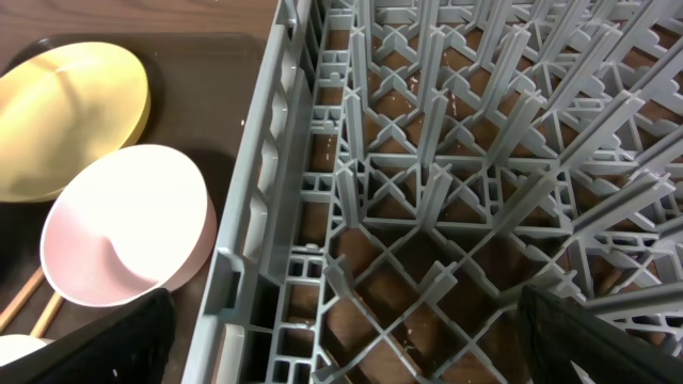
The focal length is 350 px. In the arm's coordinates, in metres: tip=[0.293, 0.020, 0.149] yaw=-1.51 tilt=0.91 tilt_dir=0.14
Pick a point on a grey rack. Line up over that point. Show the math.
Grey rack: pixel (481, 160)
Spot straight below the gripper: (363, 347)
Offset right in the picture ≈ 0.096 m
Offset up in the picture ≈ 0.133 m
Picture right, in the arm's axes = (cos(yaw), sin(yaw)) = (cos(-1.51), sin(-1.51)) = (0.061, -0.998)
Picture up, in the arm's axes = (-sin(yaw), cos(yaw)) = (0.998, 0.061)
Move = offset right × picture right + offset up × picture up = 0.096 × (0.061, -0.998) + 0.133 × (0.998, 0.061) = (0.139, -0.088) m
New position = tip + move = (0.293, 0.020) + (0.139, -0.088) = (0.432, -0.068) m
Length of the move = √(0.139² + (-0.088)²) = 0.165 m
Lined up before moving (within 0.02 m)? 0.165 ≥ 0.02, so no
